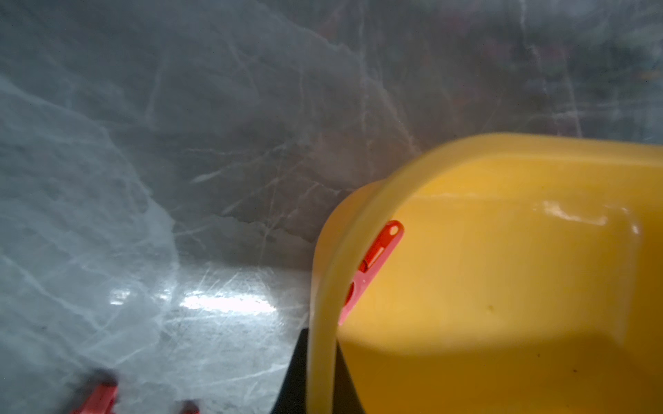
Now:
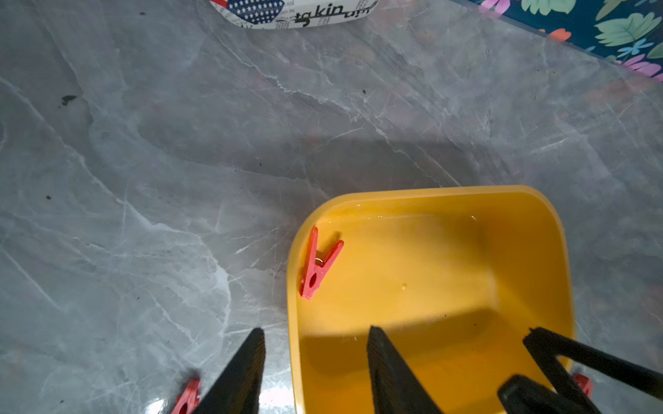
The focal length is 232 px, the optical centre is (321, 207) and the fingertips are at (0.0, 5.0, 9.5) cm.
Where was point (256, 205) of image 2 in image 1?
[245, 85]
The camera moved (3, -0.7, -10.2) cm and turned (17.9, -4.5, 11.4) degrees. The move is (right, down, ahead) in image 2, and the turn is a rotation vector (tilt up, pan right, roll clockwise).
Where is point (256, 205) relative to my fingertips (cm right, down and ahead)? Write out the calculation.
In image 1: (245, 85)
Lens distortion: small, but non-square pixels can throw off triangulation
Estimated depth ≈ 20.2 cm
Right of the camera = (x − centre x) × depth ÷ focal length = (256 − 321) × 20.2 ÷ 232 = -5.7 cm
Down from the camera = (y − centre y) × depth ÷ focal length = (205 − 207) × 20.2 ÷ 232 = -0.2 cm
From the fingertips = (right, down, depth) − fingertips = (-5.7, -0.2, 20.2) − (0.0, 5.0, 9.5) = (-5.7, -5.2, 10.7) cm
Is that point where the fingertips would close? no
